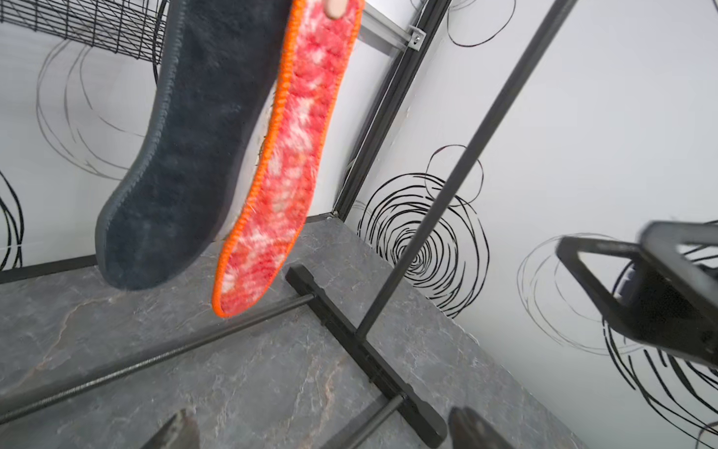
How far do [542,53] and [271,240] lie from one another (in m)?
0.282

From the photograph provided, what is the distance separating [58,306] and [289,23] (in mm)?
387

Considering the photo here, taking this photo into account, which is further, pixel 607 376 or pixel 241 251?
pixel 607 376

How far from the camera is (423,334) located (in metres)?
0.599

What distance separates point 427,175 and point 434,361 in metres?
0.362

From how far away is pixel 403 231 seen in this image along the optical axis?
0.787 m

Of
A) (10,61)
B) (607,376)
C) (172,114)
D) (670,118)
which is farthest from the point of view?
(607,376)

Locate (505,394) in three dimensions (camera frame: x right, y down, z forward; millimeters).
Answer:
(241, 268, 574)

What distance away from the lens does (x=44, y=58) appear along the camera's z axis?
0.302 m

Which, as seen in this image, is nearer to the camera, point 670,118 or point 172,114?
point 172,114

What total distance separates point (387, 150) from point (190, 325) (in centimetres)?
55.6

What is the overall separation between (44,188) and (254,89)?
35.7cm

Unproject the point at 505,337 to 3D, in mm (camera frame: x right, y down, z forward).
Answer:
(285, 211, 680)

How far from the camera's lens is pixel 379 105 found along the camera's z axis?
0.761 metres

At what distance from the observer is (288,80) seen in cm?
16.8

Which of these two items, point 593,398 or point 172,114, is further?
point 593,398

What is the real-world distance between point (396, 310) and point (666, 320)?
0.407 m

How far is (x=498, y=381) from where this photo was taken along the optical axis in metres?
0.590

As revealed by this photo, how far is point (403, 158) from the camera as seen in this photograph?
0.765m

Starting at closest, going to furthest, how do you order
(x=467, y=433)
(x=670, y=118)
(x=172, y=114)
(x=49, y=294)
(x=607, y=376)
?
(x=467, y=433) < (x=172, y=114) < (x=49, y=294) < (x=670, y=118) < (x=607, y=376)

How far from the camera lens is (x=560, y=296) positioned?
0.621 meters

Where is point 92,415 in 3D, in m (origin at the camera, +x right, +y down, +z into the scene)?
(-0.246, 0.165, 0.272)

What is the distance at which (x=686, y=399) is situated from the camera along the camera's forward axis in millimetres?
544
